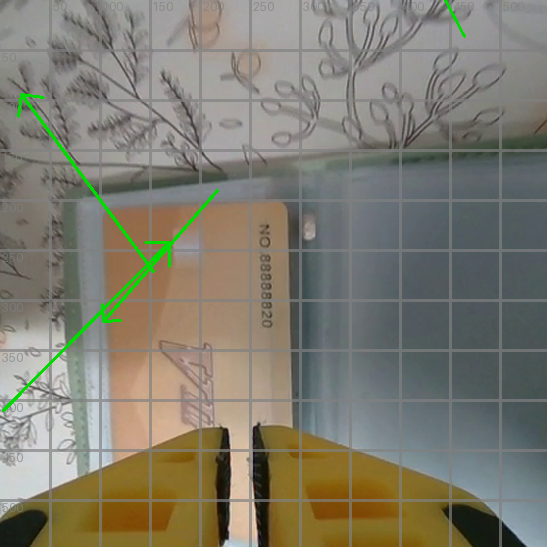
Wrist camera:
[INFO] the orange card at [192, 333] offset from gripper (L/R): 12 mm left
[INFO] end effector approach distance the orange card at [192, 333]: 43 mm
